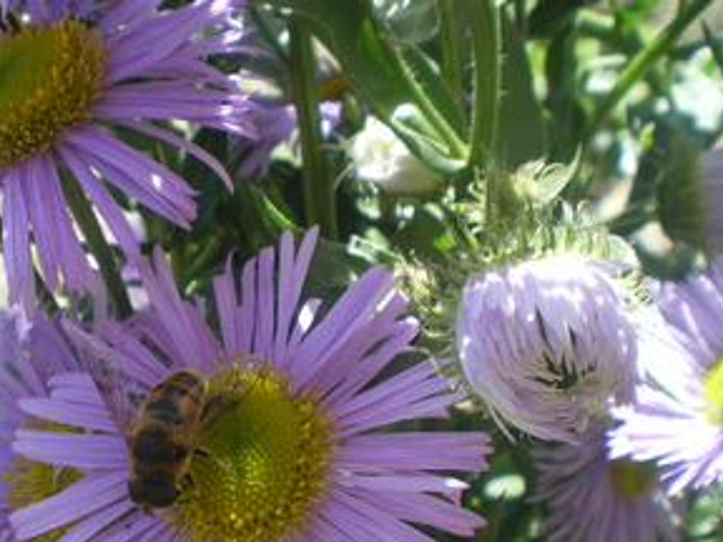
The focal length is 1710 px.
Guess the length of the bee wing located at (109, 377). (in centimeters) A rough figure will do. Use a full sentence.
At its longest, the bee wing located at (109, 377) measures roughly 1 cm.
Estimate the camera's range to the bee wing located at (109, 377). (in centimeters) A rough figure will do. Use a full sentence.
Seen from the camera, the bee wing located at (109, 377) lies at a depth of 15 cm.
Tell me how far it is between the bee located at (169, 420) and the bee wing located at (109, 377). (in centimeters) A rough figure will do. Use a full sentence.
Going straight from the bee located at (169, 420) to the bee wing located at (109, 377) covers 1 cm.
